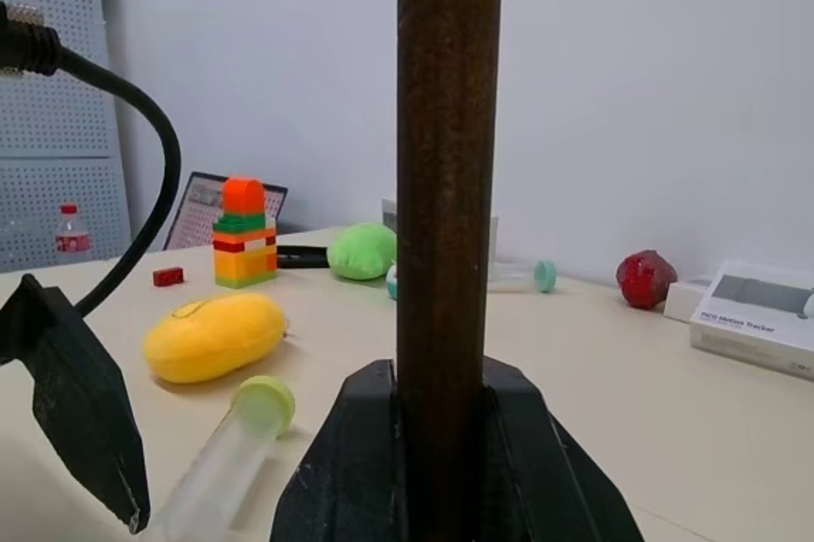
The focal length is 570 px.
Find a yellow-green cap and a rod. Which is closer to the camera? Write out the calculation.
Yellow-green cap: pixel (274, 395), depth ≈ 31.8 cm
Rod: pixel (448, 197), depth ≈ 7.1 cm
Comparison: 7.1 < 31.8
Answer: rod
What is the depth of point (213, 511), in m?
0.26
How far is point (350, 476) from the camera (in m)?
0.07
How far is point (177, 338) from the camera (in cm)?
39.0
